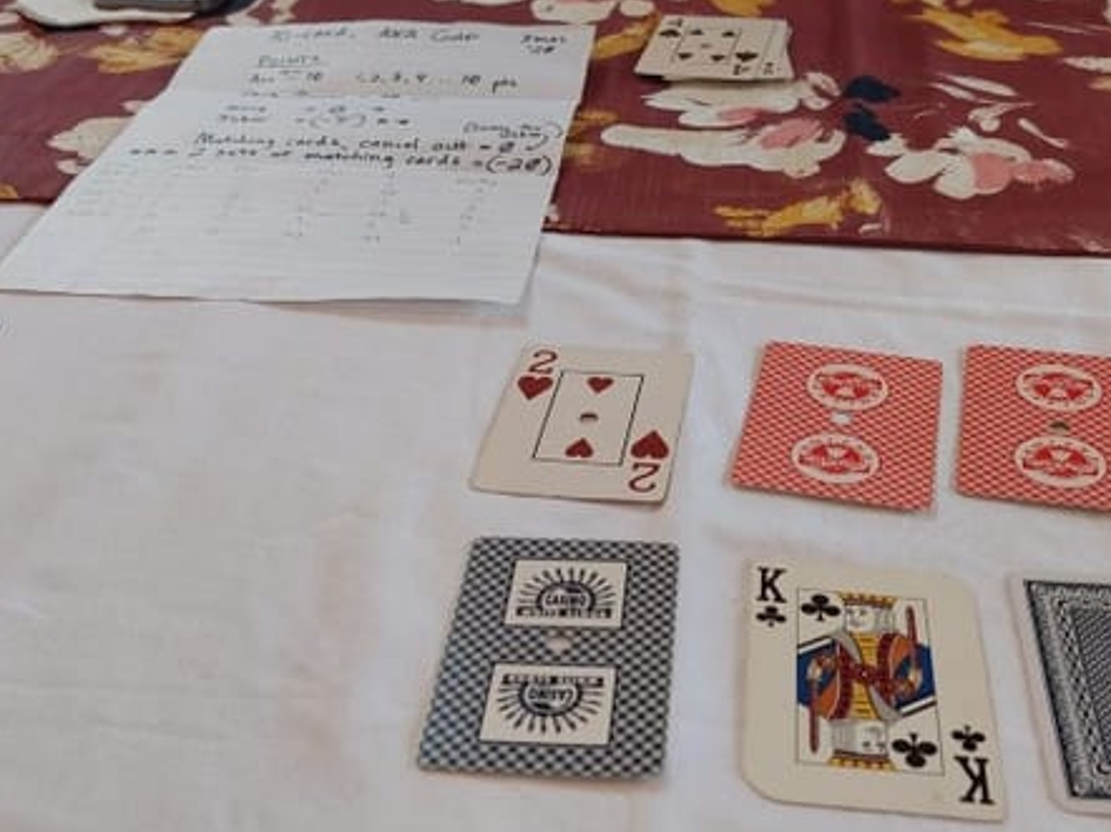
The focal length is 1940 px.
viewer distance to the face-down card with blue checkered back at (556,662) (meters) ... 0.55
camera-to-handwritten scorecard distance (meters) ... 0.80
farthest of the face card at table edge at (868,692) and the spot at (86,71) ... spot at (86,71)
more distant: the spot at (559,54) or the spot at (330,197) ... spot at (559,54)
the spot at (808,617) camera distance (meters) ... 0.57
